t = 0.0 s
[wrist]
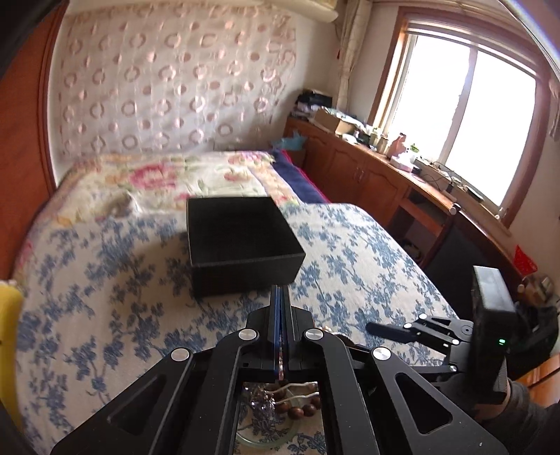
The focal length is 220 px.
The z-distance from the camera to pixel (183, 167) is 107.5 cm.
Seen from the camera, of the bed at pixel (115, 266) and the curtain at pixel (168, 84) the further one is the curtain.
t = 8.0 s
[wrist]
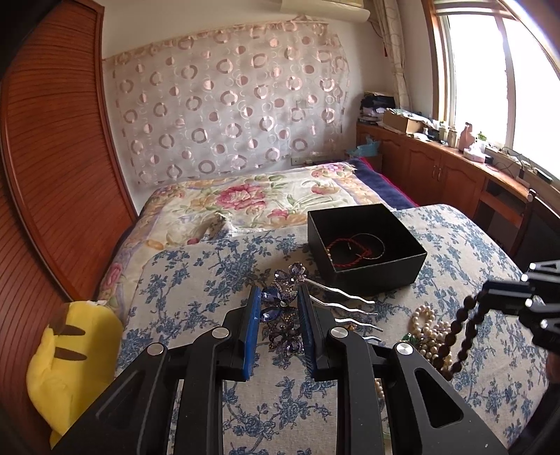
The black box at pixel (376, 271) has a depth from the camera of 21.8 cm.
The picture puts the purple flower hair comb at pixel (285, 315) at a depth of 12.1 cm.
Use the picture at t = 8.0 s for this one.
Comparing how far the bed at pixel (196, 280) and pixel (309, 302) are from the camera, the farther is the bed at pixel (196, 280).
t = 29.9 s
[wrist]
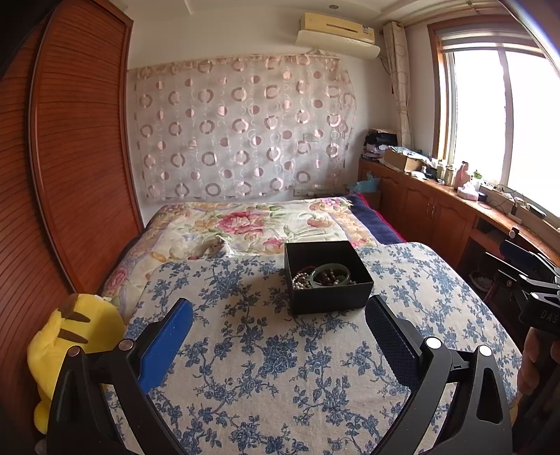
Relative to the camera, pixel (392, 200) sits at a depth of 175.3 cm.
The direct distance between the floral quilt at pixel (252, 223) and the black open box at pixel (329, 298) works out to 98.0 cm.
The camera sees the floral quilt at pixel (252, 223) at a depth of 124.3 cm.
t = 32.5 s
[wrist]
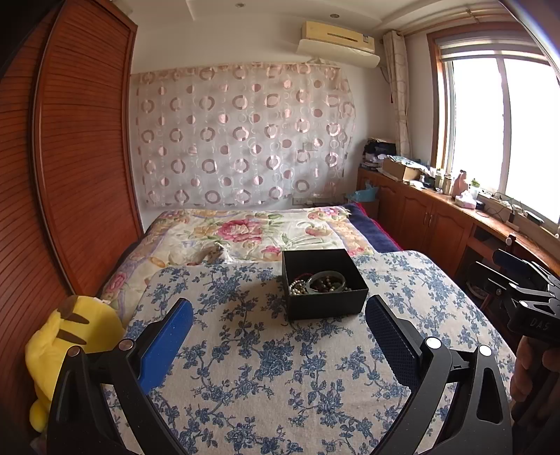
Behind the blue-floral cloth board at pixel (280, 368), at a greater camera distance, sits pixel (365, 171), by 186.1 cm.
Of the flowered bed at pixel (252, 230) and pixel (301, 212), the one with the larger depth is pixel (301, 212).
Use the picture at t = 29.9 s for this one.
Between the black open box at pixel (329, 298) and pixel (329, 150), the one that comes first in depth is the black open box at pixel (329, 298).
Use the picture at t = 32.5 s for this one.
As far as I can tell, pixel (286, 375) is 24.0 cm from the camera.
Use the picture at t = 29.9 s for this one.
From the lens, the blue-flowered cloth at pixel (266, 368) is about 24.2 cm away.
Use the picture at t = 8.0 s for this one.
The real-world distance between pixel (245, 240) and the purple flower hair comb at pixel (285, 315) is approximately 25.0 cm.
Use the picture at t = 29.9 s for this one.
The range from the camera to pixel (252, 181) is 213.1 cm.
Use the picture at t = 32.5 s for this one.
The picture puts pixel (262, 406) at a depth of 19.8 cm.
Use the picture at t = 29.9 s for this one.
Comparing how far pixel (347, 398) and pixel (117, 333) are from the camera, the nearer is pixel (347, 398).
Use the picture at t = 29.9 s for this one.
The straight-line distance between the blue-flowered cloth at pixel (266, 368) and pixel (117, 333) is 49.7 cm.
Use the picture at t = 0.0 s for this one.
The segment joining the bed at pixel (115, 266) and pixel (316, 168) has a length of 183.8 cm.
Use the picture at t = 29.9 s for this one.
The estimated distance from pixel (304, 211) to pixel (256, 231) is 38.8 cm.
